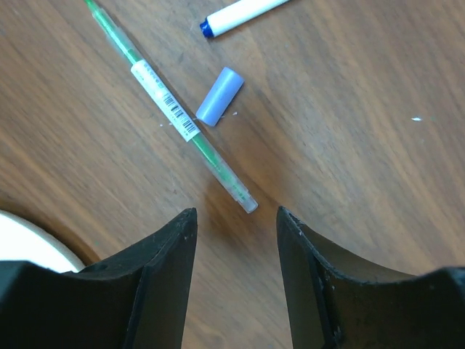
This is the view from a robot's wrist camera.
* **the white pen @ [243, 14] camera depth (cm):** 14.3
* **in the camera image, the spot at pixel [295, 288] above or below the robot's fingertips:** below
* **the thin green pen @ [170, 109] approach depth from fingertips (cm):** 4.5
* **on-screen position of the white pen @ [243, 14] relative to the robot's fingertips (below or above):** above
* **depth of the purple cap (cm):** 15.0
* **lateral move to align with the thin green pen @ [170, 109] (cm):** left: 3.5
